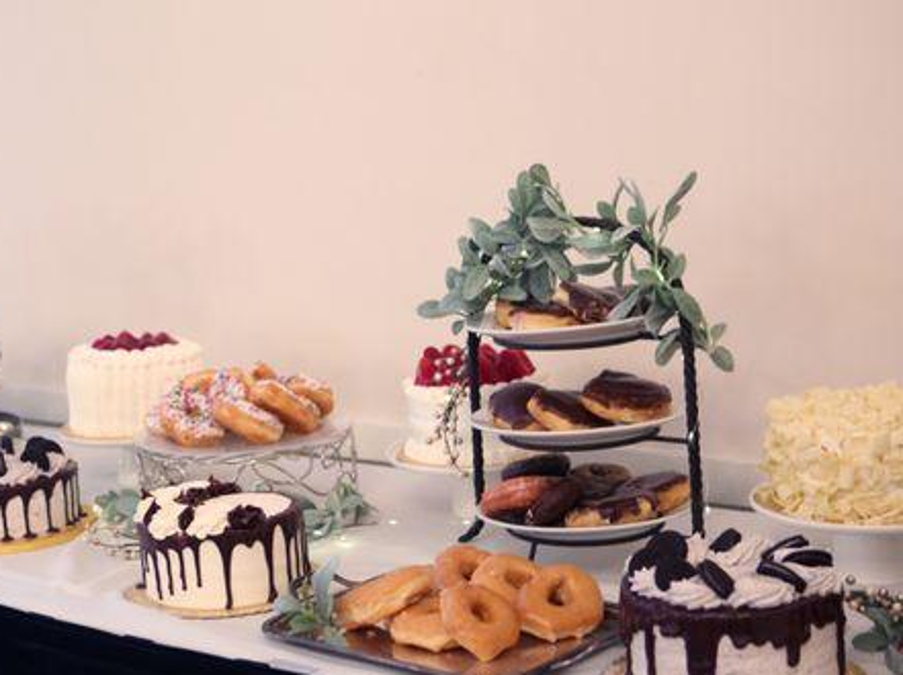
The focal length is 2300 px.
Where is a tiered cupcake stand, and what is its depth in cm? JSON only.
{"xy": [594, 440], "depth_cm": 258.1}
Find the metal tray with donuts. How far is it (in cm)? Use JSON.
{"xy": [467, 618], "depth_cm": 239.2}
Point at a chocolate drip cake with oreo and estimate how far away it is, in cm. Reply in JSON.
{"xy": [734, 626], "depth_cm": 220.2}
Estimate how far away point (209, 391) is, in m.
2.96
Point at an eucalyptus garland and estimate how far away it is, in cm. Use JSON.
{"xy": [590, 238], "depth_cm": 252.6}
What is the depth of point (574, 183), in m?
3.12
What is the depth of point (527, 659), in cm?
237.1
